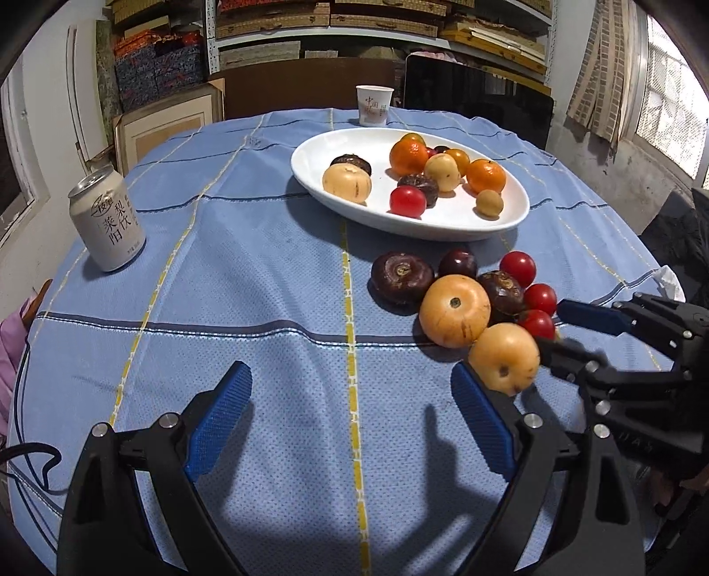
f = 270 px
In the actual world, the surface at [210, 208] is how far from the surface at [307, 472] in millimeters? -> Approximately 253mm
Is the surface at [307, 472] or is the surface at [210, 208] the farther one from the camera? -> The surface at [210, 208]
Estimate, in the real 3D scene, the distance from the surface at [162, 404] to the surface at [429, 139]. Measure in millimeters. -> Approximately 418mm
Give me the range from the camera to the surface at [258, 242]. Measure in millimeters. -> Approximately 215mm
Is the surface at [429, 139] in excess of 200mm from the lens? -> Yes
Compute the depth of the surface at [133, 420] in camera coordinates. Measure in millimeters. -> Approximately 110mm
camera to the surface at [224, 429] distance pls
Measure in millimeters. -> Approximately 81mm
Give the depth of the surface at [162, 404] relative to the camera. Measure in millimeters. -> Approximately 122mm
